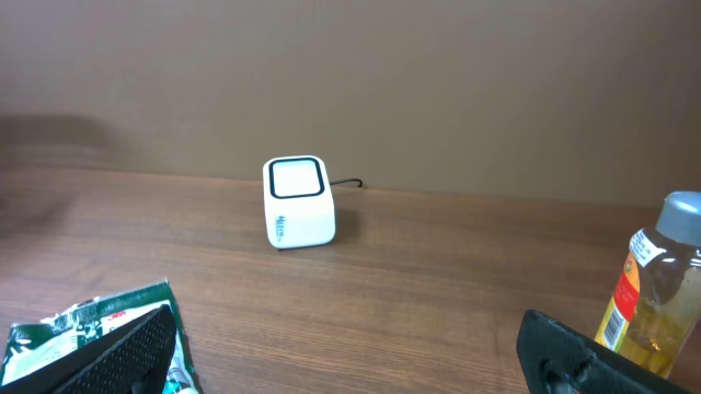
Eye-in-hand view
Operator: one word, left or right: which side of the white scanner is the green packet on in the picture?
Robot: Left.
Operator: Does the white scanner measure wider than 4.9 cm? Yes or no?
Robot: Yes.
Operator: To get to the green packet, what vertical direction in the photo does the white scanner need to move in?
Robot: Down.
